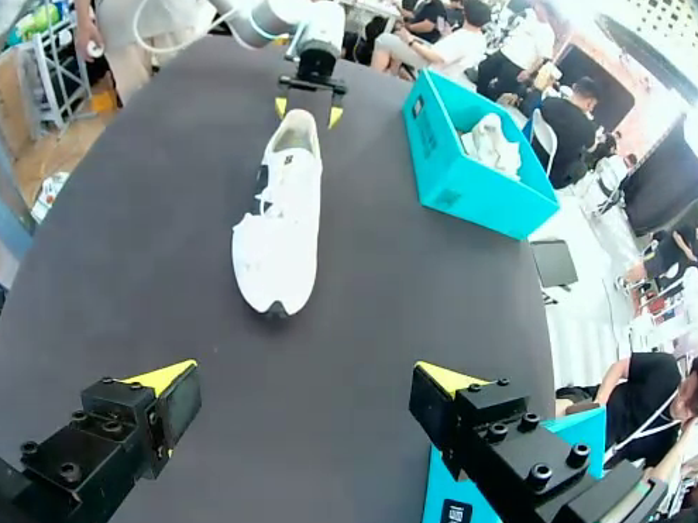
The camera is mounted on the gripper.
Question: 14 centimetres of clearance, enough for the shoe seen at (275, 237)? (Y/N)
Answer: Y

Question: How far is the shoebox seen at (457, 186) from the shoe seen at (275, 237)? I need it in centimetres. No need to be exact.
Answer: 35 centimetres

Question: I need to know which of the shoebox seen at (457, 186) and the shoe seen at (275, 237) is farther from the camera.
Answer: the shoebox

